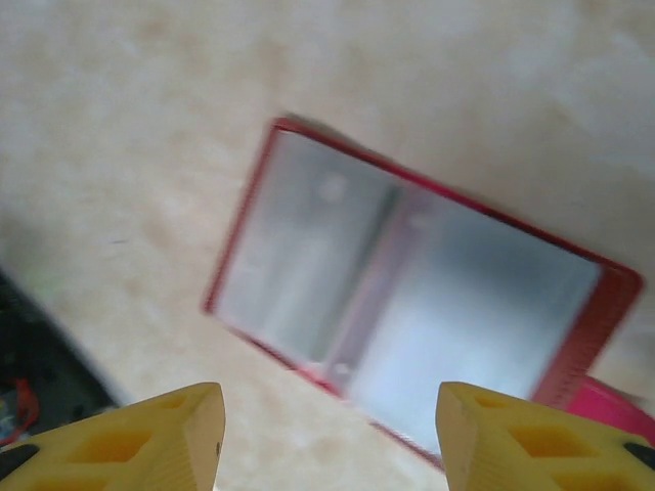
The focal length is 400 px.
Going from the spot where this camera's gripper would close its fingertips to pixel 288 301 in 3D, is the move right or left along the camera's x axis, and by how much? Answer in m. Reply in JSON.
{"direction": "left", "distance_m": 0.020}

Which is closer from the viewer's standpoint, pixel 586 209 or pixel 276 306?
pixel 586 209

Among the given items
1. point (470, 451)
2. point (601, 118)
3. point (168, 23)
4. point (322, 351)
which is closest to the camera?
point (470, 451)

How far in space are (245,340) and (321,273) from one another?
5.7cm

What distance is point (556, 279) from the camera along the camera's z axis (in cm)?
14.2

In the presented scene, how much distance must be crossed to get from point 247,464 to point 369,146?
17.3 centimetres

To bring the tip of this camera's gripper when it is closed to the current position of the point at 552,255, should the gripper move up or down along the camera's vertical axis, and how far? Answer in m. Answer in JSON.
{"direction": "up", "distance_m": 0.033}

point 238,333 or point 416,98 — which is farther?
point 238,333

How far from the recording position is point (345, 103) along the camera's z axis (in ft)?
0.580

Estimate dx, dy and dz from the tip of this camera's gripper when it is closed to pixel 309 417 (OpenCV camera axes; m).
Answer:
(-0.009, 0.046, 0.100)

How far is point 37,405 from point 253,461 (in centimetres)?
16.2

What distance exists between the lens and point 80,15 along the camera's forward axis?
241mm

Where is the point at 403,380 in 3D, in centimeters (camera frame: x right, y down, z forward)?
(3.3, 5.6, 17.2)

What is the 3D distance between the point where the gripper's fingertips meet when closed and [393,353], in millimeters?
85

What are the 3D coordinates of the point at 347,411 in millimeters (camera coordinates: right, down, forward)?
(9, 75, 186)

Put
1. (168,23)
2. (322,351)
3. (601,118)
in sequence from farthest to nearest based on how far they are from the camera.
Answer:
(168,23)
(322,351)
(601,118)

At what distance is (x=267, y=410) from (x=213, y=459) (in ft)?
0.399

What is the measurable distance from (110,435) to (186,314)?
0.508 feet

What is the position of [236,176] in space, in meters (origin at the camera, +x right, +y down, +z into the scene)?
(-0.046, -0.037, 0.202)

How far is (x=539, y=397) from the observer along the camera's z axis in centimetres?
14.8

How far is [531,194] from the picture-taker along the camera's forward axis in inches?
5.89

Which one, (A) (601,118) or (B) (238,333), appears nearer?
(A) (601,118)

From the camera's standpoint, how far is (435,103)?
16.2cm

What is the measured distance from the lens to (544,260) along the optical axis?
0.470 ft

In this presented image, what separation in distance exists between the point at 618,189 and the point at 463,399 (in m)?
0.108

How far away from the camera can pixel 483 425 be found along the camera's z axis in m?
0.069

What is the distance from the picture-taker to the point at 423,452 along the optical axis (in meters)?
0.171
